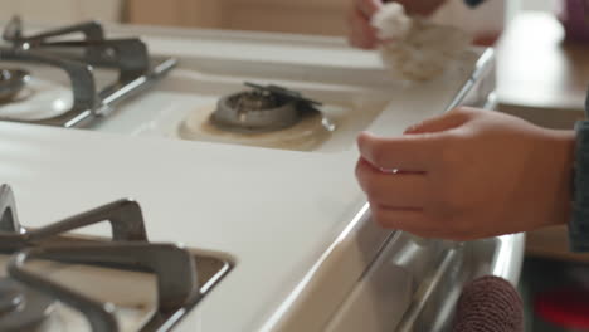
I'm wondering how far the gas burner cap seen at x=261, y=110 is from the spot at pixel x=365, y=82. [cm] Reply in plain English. That's roughly 14.6 centimetres.
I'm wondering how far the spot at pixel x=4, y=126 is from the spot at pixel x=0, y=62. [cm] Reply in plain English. That's roughly 22.7 centimetres.
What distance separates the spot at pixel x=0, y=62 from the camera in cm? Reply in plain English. Around 119.5 centimetres.
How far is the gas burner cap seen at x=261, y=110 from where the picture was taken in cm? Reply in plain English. Its depth is about 107.1 centimetres.
